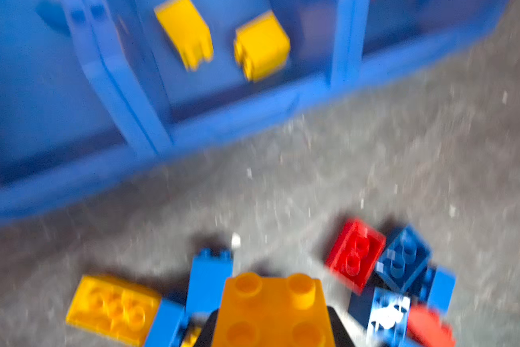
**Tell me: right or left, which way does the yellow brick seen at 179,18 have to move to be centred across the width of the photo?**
right

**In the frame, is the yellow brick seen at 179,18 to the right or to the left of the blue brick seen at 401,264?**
left

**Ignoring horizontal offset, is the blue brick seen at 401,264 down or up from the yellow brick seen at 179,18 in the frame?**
down

